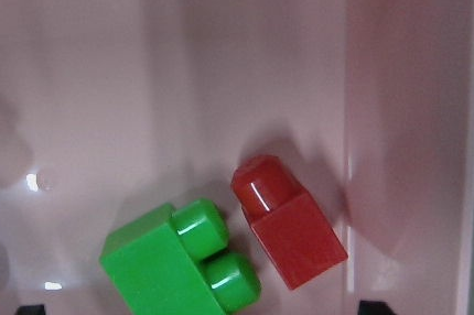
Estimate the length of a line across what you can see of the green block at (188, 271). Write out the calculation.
Real size ≈ 5.3 cm
Endpoints: (130, 308), (224, 250)
Apparent size = √((224 - 130)² + (308 - 250)²) = 110 px
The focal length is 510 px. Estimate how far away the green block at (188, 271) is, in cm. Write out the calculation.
Distance = focal length · real size / apparent size = 510 · 5.3 / 110 = 24.6 cm
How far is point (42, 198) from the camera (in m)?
0.262
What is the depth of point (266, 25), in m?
0.244
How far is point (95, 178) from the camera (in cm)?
25.9
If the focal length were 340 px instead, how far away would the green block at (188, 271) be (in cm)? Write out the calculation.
Distance = focal length · real size / apparent size = 340 · 5.3 / 110 = 16.4 cm
